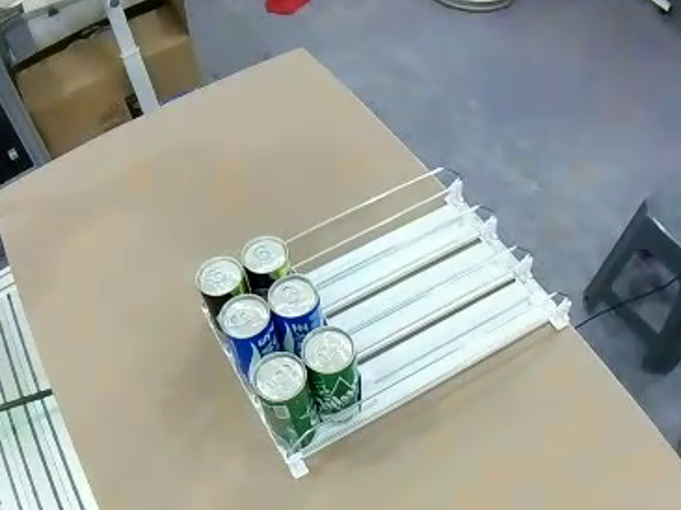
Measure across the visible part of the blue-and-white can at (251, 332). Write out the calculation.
Real size ~ 4.6 cm
Edges: (230, 342), (273, 323)
Size in pixels = sqrt((273 - 230)**2 + (342 - 323)**2) = 47 px
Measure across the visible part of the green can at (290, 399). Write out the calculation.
Real size ~ 4.8 cm
Edges: (264, 410), (310, 391)
Size in pixels = sqrt((310 - 264)**2 + (410 - 391)**2) = 50 px
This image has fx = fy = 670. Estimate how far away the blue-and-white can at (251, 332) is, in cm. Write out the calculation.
Depth = focal length * real size / size in pixels = 670 * 4.6 / 47 = 65.6 cm
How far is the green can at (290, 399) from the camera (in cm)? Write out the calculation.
Depth = focal length * real size / size in pixels = 670 * 4.8 / 50 = 64.3 cm
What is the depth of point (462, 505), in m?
0.69
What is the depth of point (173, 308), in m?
0.85
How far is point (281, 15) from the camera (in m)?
2.61
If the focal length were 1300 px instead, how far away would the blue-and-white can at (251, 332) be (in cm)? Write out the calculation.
Depth = focal length * real size / size in pixels = 1300 * 4.6 / 47 = 127.2 cm
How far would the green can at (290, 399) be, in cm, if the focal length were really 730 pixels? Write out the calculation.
Depth = focal length * real size / size in pixels = 730 * 4.8 / 50 = 70.1 cm
